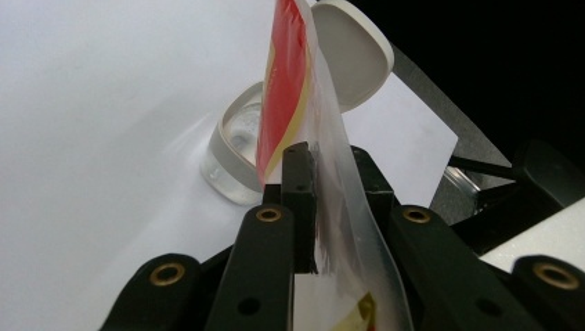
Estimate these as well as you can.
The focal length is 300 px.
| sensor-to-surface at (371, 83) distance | 21.1 cm. |
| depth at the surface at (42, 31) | 27.9 cm. |
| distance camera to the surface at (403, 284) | 6.7 cm. |
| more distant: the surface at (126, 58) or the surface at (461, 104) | The surface at (461, 104). |
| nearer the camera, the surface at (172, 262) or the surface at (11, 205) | The surface at (172, 262). |
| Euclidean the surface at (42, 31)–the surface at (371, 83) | 30.5 cm. |
